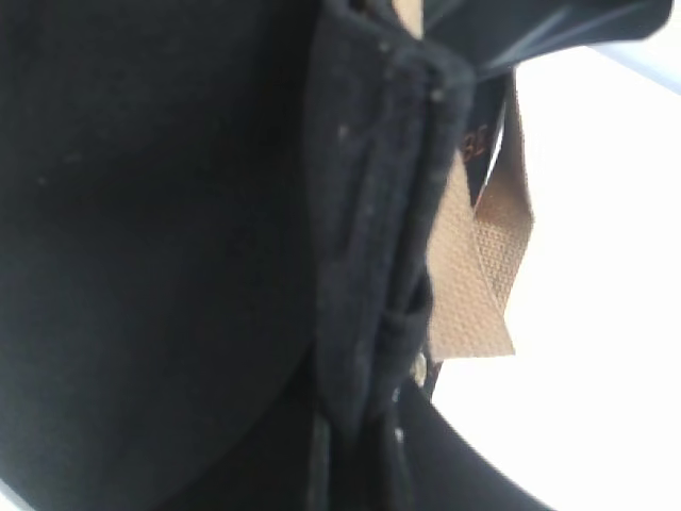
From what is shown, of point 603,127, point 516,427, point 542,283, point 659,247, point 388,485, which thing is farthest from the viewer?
point 603,127

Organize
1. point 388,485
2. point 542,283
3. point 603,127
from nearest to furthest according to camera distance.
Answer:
1. point 388,485
2. point 542,283
3. point 603,127

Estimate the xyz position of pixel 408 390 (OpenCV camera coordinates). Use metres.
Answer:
(0.012, 0.027, 0.092)

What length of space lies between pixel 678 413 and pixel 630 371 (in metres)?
0.031

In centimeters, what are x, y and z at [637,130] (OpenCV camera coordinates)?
(27.8, -10.1, 49.4)

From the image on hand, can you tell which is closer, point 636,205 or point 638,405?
point 638,405

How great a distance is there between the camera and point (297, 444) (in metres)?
0.077

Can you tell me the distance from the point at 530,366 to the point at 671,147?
33.2 cm

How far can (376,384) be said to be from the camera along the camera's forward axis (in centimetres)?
8.3

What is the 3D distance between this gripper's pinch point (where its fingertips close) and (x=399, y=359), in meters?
0.040

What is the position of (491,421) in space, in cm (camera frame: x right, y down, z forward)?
(7.1, 8.6, 24.8)

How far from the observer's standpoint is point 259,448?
2.98 inches

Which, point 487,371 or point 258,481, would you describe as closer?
point 258,481

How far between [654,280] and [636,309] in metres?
0.039

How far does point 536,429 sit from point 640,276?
0.530ft

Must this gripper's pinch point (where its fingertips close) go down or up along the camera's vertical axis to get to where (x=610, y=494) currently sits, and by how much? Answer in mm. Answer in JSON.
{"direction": "down", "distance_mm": 87}

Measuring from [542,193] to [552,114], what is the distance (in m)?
0.121

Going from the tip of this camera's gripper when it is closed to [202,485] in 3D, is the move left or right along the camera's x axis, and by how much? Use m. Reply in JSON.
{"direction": "left", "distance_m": 0.020}

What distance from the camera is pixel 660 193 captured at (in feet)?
1.423

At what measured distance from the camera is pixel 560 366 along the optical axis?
285 millimetres

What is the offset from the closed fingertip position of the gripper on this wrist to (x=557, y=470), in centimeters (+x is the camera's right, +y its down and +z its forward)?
(9.8, 7.5, 12.4)

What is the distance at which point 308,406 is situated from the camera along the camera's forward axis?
8.6 centimetres

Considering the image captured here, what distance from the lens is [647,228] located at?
397 millimetres

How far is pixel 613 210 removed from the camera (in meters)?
0.399

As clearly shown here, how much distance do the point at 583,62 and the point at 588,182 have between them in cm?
20.9

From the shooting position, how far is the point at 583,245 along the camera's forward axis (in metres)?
0.360
